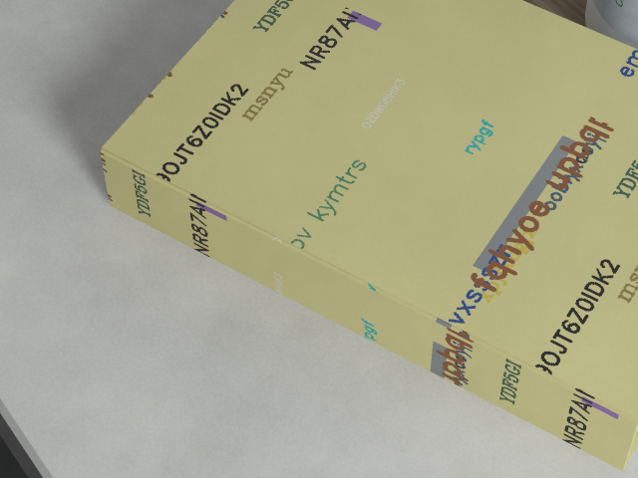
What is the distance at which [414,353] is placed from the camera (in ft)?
1.53

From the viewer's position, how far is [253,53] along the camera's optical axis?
50.5cm

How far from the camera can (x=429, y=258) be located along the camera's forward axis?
0.46 m

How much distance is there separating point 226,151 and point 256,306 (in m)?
0.05

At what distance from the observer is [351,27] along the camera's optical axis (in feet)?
1.68

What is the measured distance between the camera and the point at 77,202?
50.6cm

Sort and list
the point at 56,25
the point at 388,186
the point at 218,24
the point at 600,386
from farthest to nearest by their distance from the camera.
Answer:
1. the point at 56,25
2. the point at 218,24
3. the point at 388,186
4. the point at 600,386

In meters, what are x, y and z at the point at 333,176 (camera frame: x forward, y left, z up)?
(0.476, -0.004, 0.018)

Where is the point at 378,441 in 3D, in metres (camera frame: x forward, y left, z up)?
(0.456, -0.017, -0.057)

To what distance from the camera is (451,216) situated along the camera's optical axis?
46.7cm

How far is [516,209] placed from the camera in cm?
46.9

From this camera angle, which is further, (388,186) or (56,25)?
(56,25)

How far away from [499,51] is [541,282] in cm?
8.7

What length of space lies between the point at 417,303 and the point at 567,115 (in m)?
0.08

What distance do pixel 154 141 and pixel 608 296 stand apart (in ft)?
0.46

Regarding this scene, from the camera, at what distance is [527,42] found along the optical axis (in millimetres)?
507

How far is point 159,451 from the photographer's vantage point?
454 mm

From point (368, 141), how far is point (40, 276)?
106mm

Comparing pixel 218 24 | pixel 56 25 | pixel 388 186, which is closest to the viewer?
pixel 388 186

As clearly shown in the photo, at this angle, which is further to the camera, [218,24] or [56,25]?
[56,25]

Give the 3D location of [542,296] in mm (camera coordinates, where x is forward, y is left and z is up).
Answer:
(451, -62, -16)

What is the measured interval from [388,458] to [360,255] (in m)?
0.06

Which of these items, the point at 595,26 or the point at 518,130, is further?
the point at 595,26
